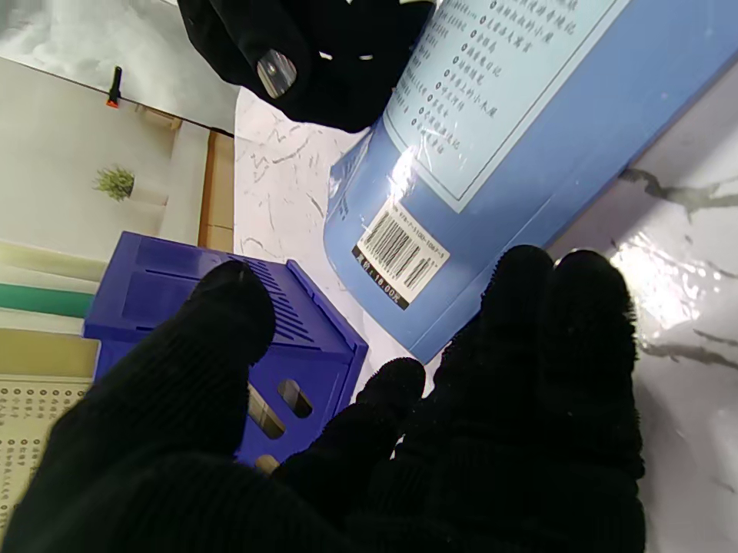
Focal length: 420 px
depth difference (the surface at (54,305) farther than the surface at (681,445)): 10.2 centimeters
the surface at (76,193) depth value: 80.5 centimeters
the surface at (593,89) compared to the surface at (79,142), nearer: the surface at (593,89)
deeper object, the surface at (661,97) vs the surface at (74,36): the surface at (74,36)
